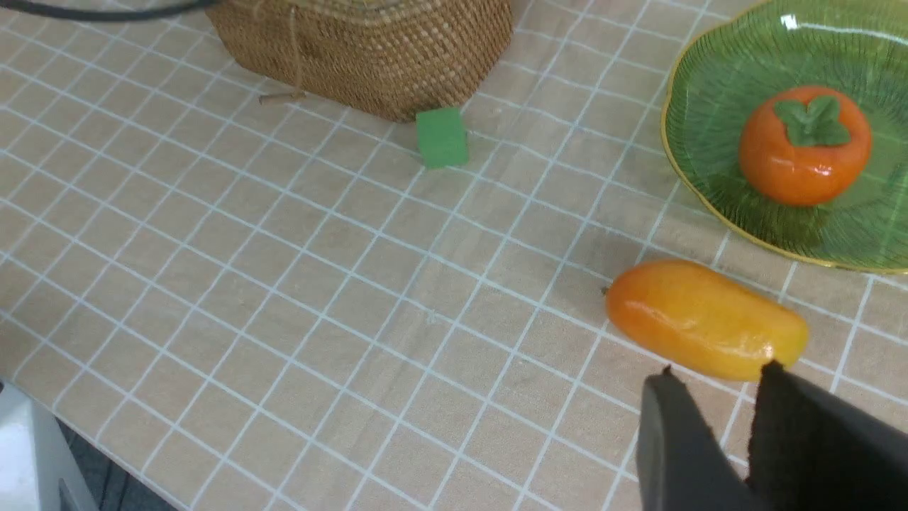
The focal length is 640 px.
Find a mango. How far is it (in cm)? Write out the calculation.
Location: (702, 326)
Edge pixels: (682, 365), (726, 278)
Span in pixels = sqrt((726 - 682)**2 + (365 - 278)**2) = 97 px
Real span ~ 6.2 cm
Distance from the camera = focal length * real span / span in pixels = 640 * 6.2 / 97 = 40.9 cm
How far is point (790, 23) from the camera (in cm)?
52.3
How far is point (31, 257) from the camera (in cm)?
56.0
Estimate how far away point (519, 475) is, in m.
0.422
